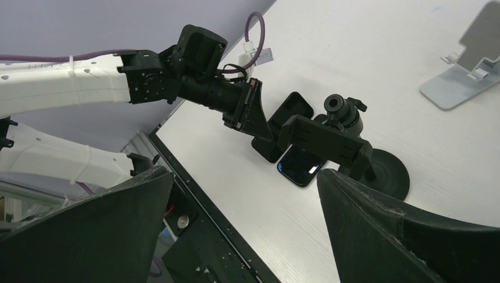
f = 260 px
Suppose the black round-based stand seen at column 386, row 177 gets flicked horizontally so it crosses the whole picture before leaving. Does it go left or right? Left
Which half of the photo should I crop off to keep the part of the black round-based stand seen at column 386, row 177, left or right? Left
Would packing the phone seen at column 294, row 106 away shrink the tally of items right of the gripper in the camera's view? Yes
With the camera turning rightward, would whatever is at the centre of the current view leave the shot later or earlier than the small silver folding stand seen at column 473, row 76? Earlier
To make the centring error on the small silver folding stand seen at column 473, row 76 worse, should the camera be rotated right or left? Left
